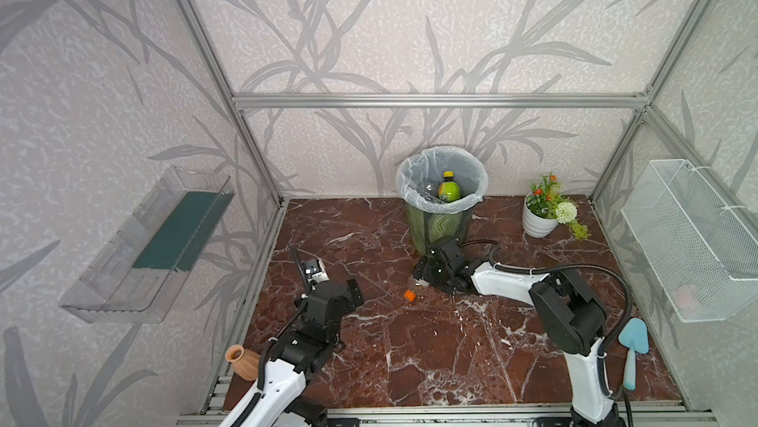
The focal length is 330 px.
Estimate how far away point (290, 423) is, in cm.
62.0
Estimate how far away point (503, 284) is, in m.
0.643
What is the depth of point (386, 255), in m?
1.074
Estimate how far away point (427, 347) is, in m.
0.885
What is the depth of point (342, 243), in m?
1.104
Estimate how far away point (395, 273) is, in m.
1.030
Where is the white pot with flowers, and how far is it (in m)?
(546, 206), 1.029 m
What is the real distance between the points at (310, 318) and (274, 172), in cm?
75.1
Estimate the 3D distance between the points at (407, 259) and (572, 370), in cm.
57.9
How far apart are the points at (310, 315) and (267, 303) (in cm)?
45.0
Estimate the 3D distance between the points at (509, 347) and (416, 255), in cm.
38.4
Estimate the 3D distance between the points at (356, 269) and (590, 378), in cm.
69.0
